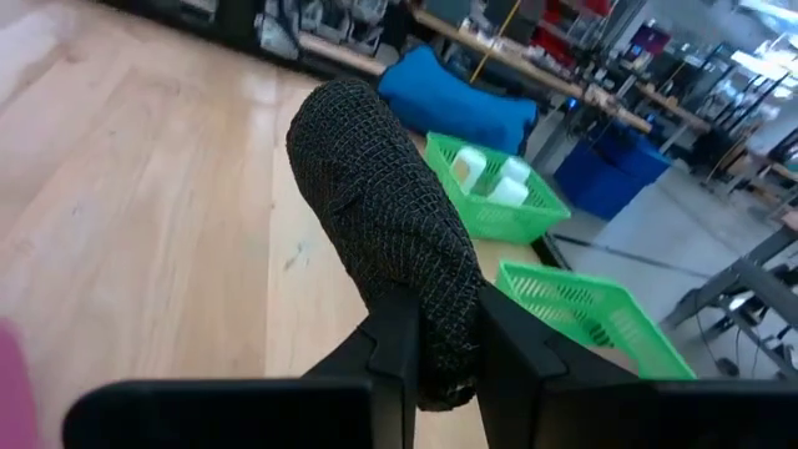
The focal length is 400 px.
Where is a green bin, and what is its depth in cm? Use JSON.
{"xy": [582, 304], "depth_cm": 36.9}
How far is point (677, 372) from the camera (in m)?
0.31
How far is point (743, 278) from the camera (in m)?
2.02
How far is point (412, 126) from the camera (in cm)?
56.0
